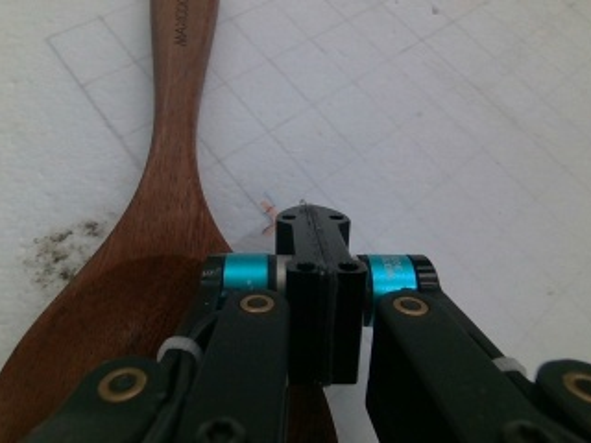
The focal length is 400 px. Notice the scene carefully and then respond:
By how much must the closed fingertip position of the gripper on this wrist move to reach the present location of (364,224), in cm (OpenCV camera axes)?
(1.9, -0.7, 1.0)

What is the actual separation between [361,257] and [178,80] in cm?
6.5

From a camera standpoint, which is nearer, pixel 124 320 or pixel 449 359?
pixel 449 359

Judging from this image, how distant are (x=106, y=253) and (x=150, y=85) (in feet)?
0.227

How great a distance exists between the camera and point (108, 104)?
0.123m

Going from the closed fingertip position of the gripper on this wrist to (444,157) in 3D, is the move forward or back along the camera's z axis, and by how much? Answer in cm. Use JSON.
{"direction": "forward", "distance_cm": 2.6}

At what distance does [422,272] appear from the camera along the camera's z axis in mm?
79

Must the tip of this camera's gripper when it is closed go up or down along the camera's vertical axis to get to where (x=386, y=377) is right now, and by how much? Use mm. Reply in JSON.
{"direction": "down", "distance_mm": 18}

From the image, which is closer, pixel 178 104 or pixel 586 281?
pixel 178 104

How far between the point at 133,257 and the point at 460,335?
2.56 inches

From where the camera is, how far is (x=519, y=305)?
12.3 cm

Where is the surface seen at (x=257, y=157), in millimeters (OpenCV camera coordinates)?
(-12, -20, 126)

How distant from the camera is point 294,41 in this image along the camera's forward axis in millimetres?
149

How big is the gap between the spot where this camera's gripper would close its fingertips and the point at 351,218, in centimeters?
1.9

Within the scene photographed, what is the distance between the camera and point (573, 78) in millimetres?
169

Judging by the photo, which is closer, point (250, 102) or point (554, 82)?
point (250, 102)

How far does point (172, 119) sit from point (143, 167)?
0.026m

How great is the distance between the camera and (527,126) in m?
0.153

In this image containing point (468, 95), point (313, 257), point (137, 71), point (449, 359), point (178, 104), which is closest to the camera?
point (449, 359)

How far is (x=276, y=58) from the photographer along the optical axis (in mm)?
144

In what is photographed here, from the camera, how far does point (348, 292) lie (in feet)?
0.245

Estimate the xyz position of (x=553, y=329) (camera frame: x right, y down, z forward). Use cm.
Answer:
(7.5, 3.2, 12.2)

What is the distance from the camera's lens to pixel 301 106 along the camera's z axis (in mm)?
137

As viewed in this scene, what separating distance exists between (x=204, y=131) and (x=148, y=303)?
0.063 metres

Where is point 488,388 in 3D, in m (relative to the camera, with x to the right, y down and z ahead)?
(0.025, 0.022, 0.053)

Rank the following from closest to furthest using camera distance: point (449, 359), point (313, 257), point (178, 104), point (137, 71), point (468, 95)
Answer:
point (449, 359) < point (313, 257) < point (178, 104) < point (137, 71) < point (468, 95)

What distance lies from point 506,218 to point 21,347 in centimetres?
14.0
